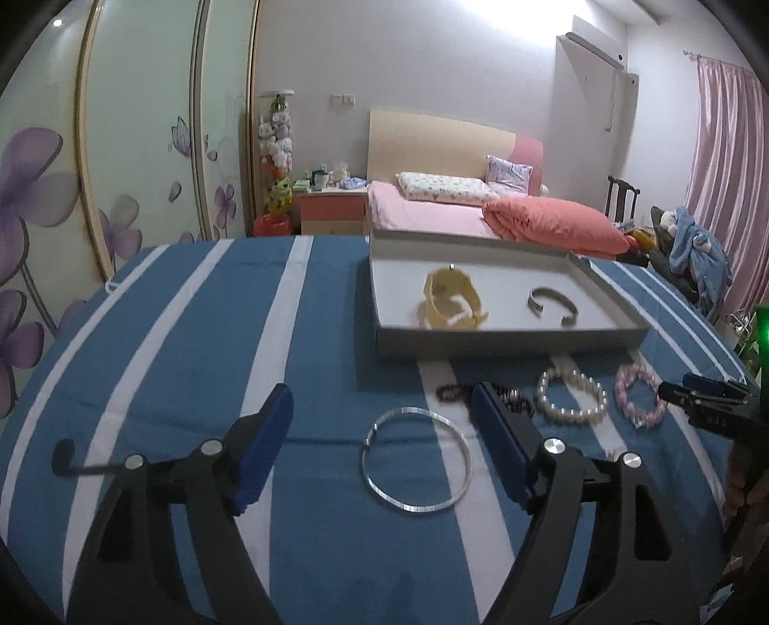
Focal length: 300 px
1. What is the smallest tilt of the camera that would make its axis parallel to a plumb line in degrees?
55°.
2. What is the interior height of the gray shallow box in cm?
3.3 cm.
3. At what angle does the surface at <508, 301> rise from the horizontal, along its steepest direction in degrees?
1°.
